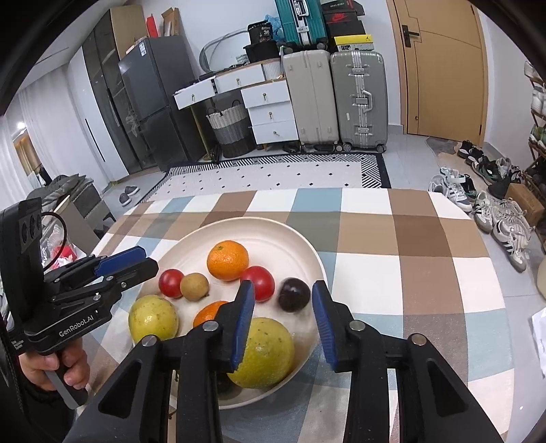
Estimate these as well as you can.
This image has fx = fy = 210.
(1) Tell me the distance between the spot at pixel (345, 195) and the white plate at (273, 227).
Solution: 0.119 m
(2) Which of the two, the small brown fruit at (195, 286) or the spot at pixel (291, 203), is further from the camera?
Solution: the spot at pixel (291, 203)
(3) Is it the dark plum at (293, 294) or the white plate at (273, 227) that's closer to the camera?
Solution: the dark plum
(4) What distance is the spot at pixel (226, 217) from the camera at?
Solution: 0.294 m
(5) camera to the spot at pixel (310, 110) distance pls
Solution: 1.243 m
(6) The spot at pixel (345, 195) — depth?
Solution: 0.274 m
(7) Estimate depth: the spot at pixel (164, 165).
Solution: 1.914 m
